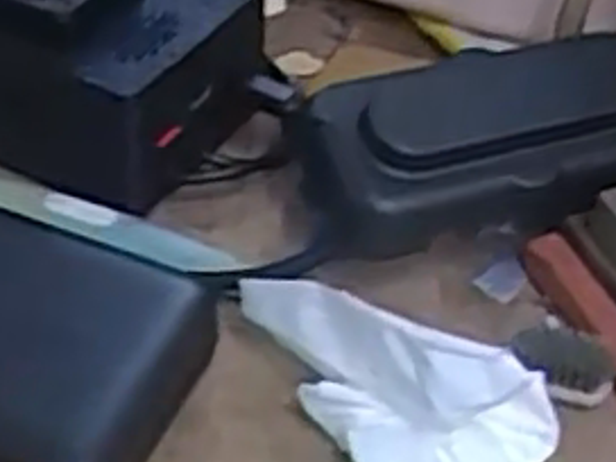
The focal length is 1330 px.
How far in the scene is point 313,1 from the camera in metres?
0.477

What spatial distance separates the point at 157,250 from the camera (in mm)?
353

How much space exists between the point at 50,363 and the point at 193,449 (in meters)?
0.044

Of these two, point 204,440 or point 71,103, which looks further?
point 71,103

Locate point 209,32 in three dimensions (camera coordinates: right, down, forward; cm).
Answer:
(-2.7, -5.5, 38.2)

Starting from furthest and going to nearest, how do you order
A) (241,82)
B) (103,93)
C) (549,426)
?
(241,82)
(103,93)
(549,426)

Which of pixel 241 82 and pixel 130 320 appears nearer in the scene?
pixel 130 320

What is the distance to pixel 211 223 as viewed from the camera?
1.285ft

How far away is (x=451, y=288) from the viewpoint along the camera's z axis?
0.381m

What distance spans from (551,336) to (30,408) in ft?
0.442

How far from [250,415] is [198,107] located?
3.92 inches

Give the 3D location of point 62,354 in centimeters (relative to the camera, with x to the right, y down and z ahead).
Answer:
(-5.8, 2.9, 31.8)

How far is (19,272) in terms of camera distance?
13.43 inches

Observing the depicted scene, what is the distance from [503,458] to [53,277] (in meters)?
0.121

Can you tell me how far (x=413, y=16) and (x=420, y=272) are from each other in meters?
0.113

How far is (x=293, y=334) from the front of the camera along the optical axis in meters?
0.335

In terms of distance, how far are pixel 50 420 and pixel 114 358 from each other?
2.3 cm

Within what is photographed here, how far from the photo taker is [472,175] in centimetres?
35.7

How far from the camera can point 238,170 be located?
40.0 centimetres

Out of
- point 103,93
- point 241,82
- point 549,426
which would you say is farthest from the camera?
point 241,82

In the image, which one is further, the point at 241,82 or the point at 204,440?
the point at 241,82

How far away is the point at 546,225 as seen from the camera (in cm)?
37.2

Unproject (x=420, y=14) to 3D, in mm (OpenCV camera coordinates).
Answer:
(38, -73, 455)
